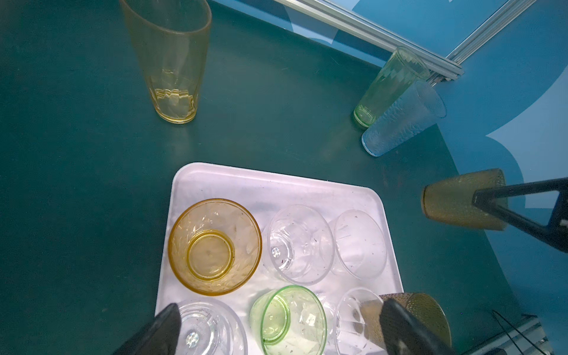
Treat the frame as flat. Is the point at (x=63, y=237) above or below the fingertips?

The point at (x=63, y=237) appears above the fingertips in the frame.

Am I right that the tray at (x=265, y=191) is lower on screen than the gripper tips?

No.

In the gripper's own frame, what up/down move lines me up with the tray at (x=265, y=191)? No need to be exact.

The gripper should go 5 cm down.

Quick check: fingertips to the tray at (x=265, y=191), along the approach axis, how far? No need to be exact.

22 cm more.

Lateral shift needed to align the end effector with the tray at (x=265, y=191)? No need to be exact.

From here, 2 cm to the left.

